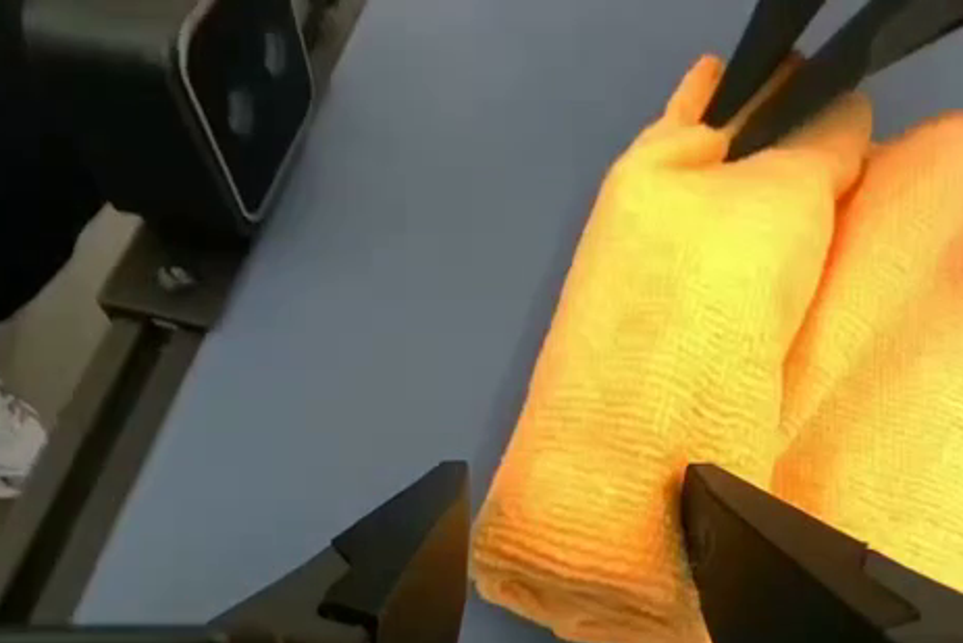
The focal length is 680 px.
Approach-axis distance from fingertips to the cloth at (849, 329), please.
The gripper's remaining advance to be level with the cloth at (849, 329) is 0.050m.
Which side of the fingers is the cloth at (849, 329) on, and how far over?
Compared with the fingertips, the cloth at (849, 329) sits off to the side by 0.066m to the right.
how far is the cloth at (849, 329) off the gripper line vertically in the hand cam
Viewed through the wrist-mounted camera, the cloth at (849, 329) is displaced vertically from the gripper's boresight by 0.013m up.
